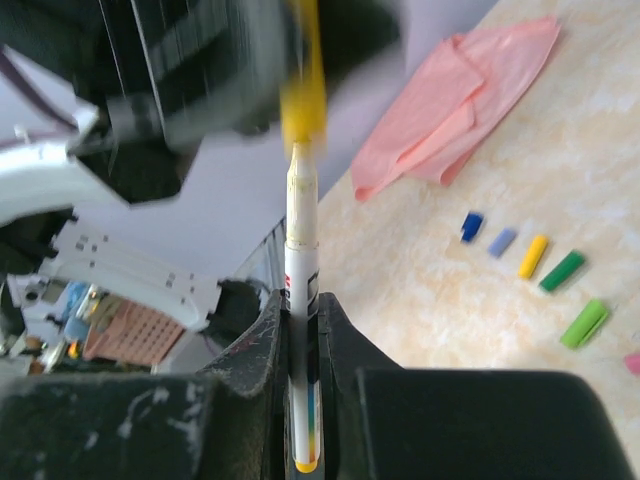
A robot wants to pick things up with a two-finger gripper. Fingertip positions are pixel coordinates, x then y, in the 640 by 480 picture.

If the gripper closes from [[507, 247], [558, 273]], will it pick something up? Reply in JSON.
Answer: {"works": false, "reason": "blocked"}

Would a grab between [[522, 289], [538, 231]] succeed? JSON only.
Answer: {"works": true}

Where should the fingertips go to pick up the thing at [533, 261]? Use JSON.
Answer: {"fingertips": [[519, 255], [551, 264]]}

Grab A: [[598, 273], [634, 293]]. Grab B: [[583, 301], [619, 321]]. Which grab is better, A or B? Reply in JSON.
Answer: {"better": "B", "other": "misses"}

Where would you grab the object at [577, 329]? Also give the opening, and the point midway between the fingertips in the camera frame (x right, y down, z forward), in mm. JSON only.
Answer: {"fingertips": [[566, 315], [609, 341]], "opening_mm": 36, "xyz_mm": [207, 65, 300]}

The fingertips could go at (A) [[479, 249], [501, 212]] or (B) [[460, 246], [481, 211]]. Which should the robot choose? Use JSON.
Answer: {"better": "B", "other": "misses"}

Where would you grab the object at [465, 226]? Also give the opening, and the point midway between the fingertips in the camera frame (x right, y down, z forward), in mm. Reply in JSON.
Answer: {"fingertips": [[453, 222], [496, 231]], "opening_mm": 59, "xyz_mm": [169, -18, 429]}

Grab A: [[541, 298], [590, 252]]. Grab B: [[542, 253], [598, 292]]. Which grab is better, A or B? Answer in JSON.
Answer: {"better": "A", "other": "blocked"}

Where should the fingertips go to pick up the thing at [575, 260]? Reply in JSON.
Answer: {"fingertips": [[549, 264], [580, 286]]}

